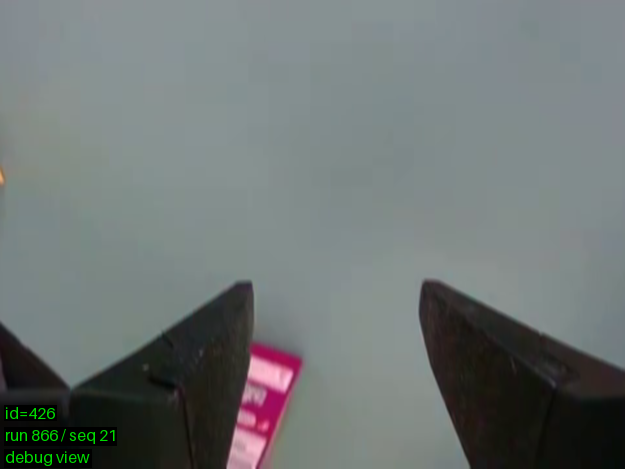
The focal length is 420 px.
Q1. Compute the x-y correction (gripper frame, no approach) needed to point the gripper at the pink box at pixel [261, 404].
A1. In the plane at right angles to the fingers, the tool must move to align with the pink box at pixel [261, 404] by 0.036 meters left and 0.109 meters down.

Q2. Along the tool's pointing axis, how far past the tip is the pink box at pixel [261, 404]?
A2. Moving straight along its axis, the tool tip reaches the level of the pink box at pixel [261, 404] after 0.084 meters.

